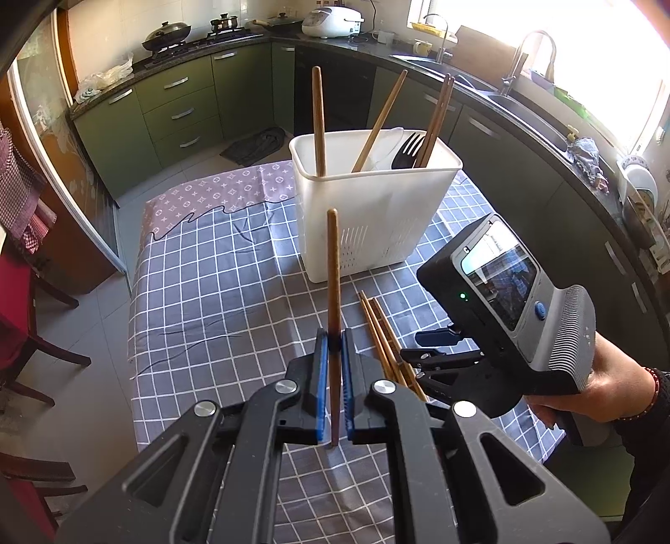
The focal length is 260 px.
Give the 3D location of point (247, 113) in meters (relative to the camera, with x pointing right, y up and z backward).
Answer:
(-0.586, 1.101, -1.450)

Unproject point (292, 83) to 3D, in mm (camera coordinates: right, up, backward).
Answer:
(-243, 1142, -1217)

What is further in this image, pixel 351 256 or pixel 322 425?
pixel 351 256

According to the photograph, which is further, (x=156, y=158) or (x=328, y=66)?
(x=156, y=158)

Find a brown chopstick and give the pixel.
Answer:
[332, 268]

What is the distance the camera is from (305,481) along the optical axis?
0.188 metres

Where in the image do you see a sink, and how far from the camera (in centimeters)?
(519, 100), 74.8 centimeters

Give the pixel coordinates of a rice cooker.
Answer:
(330, 21)

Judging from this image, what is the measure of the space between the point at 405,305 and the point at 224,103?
1.680m

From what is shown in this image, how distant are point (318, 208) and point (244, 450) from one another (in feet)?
0.547

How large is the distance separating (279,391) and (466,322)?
0.340ft

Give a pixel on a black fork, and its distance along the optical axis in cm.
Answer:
(408, 149), 22.9 cm

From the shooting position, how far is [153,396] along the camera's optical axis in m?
0.211

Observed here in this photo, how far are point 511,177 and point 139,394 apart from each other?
100.9 centimetres

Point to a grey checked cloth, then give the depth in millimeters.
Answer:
(218,293), 284 millimeters

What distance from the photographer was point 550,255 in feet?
2.093

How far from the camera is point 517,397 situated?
10.8 cm

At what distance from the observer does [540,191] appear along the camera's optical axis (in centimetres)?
57.2

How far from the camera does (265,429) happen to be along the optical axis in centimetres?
6.0

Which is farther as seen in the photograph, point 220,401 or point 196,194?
point 196,194

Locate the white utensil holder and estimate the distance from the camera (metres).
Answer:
(369, 209), 0.205 metres

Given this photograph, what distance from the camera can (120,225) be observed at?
1.185 meters

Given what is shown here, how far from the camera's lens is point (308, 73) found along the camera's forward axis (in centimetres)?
107.2
